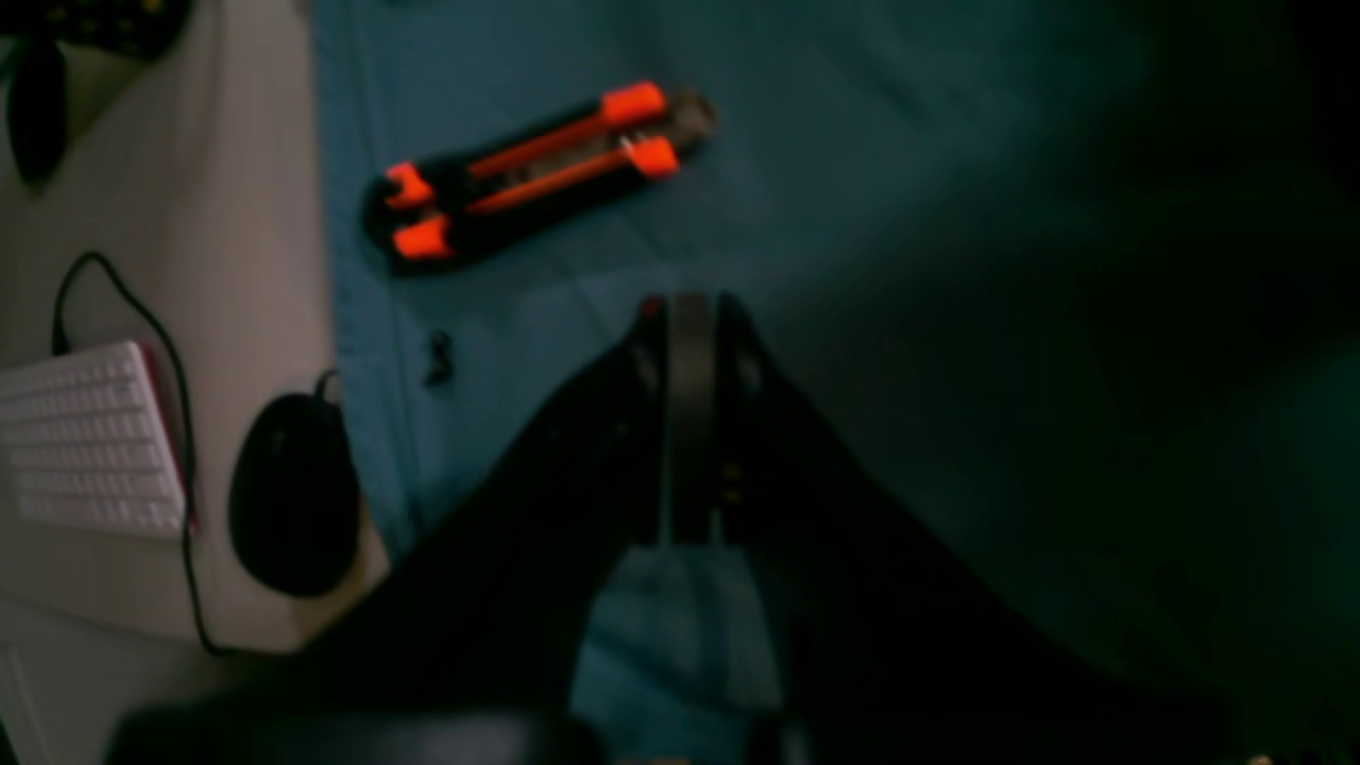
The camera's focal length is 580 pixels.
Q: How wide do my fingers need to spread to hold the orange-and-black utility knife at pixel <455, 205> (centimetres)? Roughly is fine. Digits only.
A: 3
